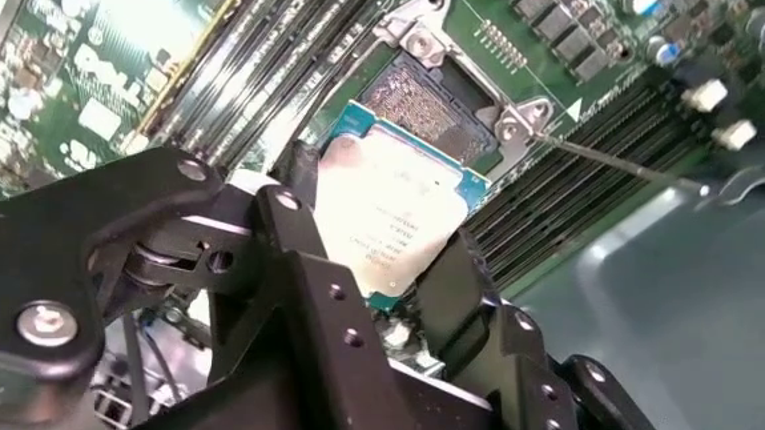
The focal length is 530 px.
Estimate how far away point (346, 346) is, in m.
0.078
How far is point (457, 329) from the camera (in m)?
0.134
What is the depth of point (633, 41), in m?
0.181
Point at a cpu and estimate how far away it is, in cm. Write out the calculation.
Location: (394, 217)
Opposite edges: (318, 170), (442, 247)
Size in pixels = √((442 - 318)² + (247 - 170)²) = 146 px
Actual size ≈ 4.3 cm
Distance from the camera = focal length × actual size / size in pixels = 530 × 4.3 / 146 = 15.6 cm
